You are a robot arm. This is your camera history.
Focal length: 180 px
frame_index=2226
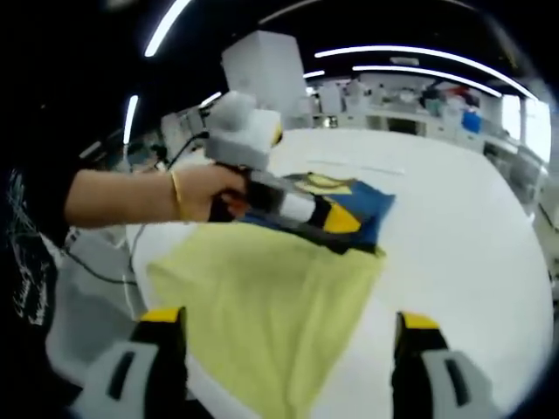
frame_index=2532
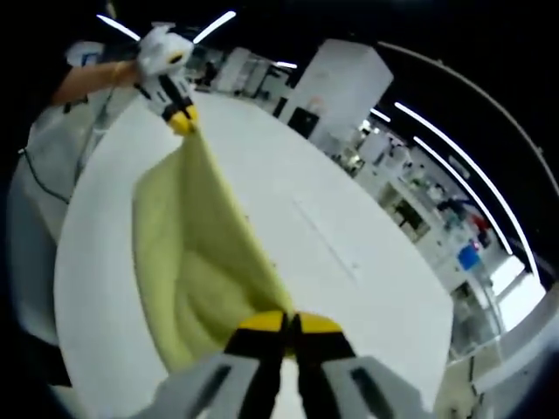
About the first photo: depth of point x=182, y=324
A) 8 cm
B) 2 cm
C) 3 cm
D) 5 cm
A
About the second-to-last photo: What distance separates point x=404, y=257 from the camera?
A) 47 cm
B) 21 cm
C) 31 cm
B
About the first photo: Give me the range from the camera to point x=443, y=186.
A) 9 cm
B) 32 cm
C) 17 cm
B
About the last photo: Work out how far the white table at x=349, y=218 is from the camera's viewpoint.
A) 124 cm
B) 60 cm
B
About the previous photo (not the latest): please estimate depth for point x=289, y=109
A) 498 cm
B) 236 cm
B
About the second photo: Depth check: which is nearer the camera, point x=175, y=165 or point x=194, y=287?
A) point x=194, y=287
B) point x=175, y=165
A
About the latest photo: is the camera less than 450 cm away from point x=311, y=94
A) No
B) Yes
B
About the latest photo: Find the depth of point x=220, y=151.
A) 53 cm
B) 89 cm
A
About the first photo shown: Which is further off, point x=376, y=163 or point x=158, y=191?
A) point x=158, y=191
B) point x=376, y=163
B
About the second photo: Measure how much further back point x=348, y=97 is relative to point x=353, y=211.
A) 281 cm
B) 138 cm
B
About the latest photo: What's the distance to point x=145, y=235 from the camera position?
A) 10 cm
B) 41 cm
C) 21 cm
C
